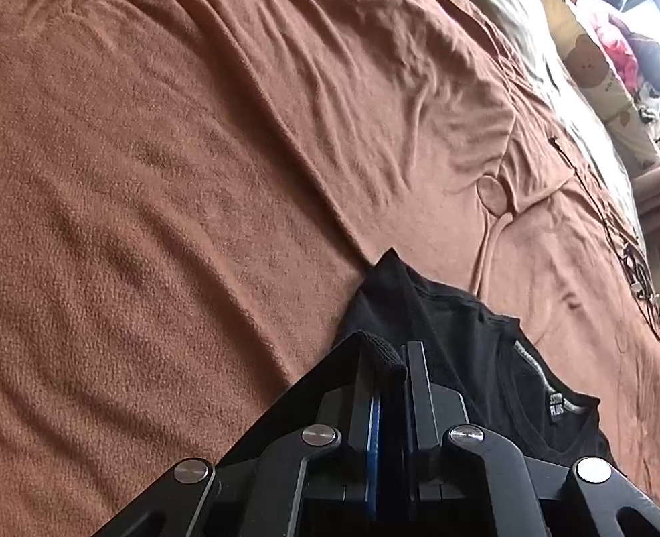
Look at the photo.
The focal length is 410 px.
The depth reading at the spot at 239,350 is 194 mm.
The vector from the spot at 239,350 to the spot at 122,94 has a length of 155 mm.
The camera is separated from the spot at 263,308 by 211 mm.
